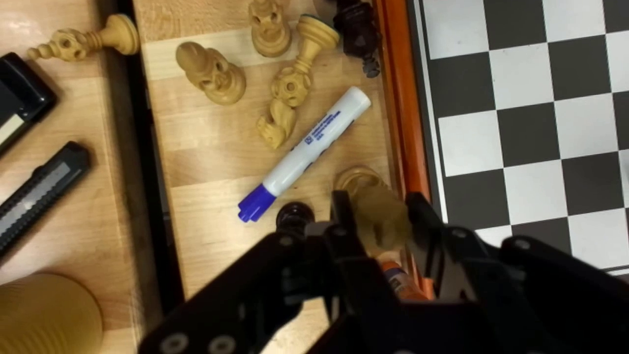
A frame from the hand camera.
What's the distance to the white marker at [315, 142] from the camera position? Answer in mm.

241 millimetres

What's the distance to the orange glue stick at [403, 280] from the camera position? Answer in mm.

238 millimetres

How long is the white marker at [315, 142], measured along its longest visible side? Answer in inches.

4.7 inches

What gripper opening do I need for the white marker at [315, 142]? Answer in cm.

1.6 centimetres

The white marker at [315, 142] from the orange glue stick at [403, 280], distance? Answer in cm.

10.8 centimetres

